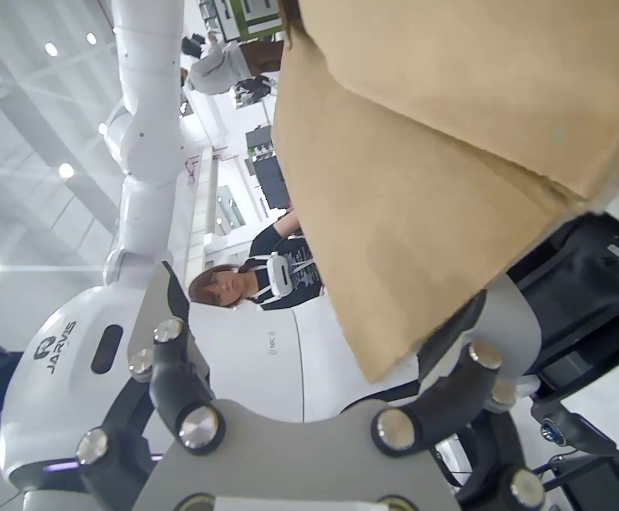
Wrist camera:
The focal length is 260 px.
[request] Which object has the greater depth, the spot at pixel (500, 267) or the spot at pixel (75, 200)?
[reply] the spot at pixel (75, 200)
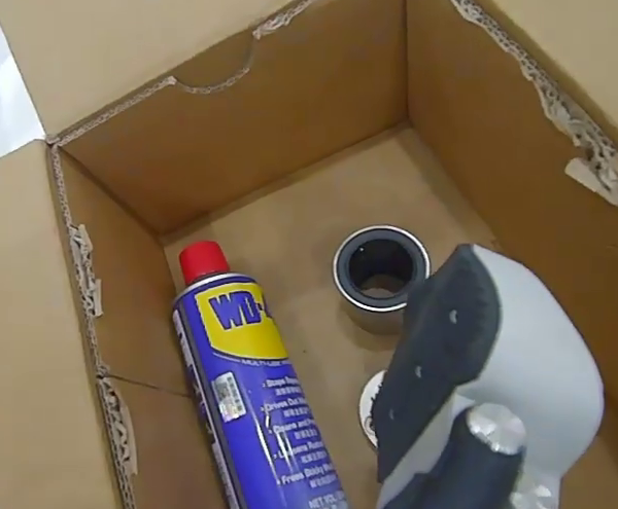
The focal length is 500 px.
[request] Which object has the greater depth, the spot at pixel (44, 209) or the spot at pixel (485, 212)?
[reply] the spot at pixel (485, 212)
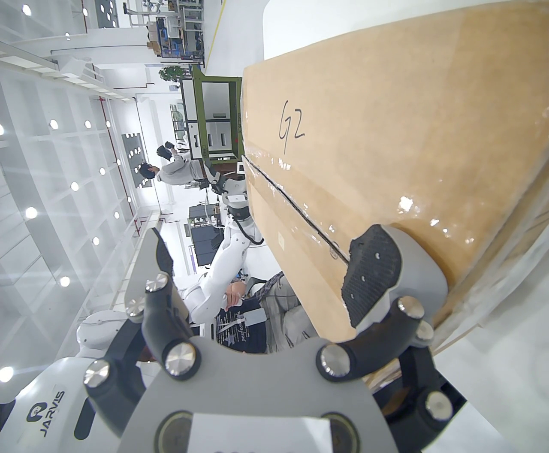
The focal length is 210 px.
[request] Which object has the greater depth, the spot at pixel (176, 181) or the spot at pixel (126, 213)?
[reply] the spot at pixel (126, 213)
